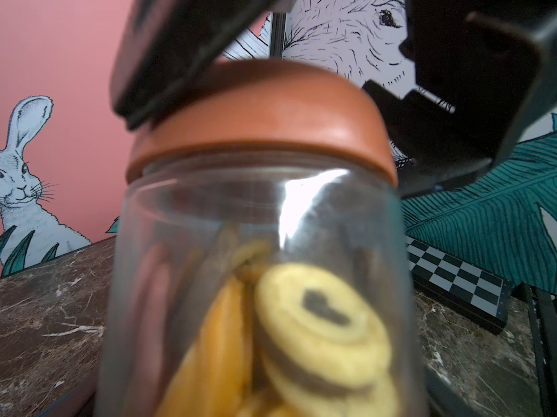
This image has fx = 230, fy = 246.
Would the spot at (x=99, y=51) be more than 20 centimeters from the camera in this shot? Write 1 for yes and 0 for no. 1
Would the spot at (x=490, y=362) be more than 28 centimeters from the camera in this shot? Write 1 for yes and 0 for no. 1
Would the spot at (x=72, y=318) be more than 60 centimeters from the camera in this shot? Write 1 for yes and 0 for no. 0
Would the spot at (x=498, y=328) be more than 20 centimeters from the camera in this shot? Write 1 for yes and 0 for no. 1
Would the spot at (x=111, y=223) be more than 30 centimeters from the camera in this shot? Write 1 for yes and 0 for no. 1
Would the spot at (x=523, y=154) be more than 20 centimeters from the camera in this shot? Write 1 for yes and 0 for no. 1
